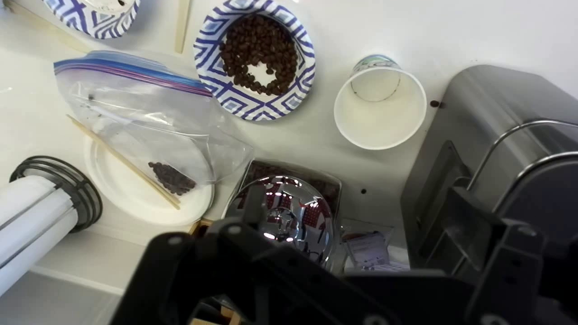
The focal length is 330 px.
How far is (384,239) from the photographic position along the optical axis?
21.72 inches

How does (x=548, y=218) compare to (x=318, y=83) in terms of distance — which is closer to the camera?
(x=548, y=218)

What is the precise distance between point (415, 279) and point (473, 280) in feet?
0.750

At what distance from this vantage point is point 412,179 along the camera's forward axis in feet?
1.526

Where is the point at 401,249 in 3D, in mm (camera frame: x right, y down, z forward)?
(184, 144, 556)

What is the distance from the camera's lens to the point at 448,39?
15.23 inches

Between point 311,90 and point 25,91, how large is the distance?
0.461 metres

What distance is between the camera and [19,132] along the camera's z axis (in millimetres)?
579

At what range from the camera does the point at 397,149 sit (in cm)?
46.9

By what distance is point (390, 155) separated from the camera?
477mm

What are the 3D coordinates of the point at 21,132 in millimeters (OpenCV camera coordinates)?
(-470, -56, 578)

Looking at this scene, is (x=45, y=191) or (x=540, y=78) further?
(x=45, y=191)

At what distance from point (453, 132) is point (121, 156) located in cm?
49.7

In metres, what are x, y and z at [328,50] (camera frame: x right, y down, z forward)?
(0.047, -0.143, 0.416)

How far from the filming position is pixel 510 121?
26.8 cm

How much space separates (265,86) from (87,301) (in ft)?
1.593

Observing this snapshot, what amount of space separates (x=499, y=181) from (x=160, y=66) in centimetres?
40.2

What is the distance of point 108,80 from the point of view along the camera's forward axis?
0.446 meters

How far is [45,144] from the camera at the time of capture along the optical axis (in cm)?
58.2

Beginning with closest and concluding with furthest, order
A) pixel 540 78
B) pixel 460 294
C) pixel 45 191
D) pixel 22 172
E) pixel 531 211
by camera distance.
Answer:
pixel 460 294 → pixel 531 211 → pixel 540 78 → pixel 45 191 → pixel 22 172

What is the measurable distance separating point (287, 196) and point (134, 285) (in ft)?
0.983

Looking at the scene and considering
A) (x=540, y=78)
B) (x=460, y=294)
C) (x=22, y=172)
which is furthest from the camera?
(x=22, y=172)

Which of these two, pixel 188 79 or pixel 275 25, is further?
pixel 188 79
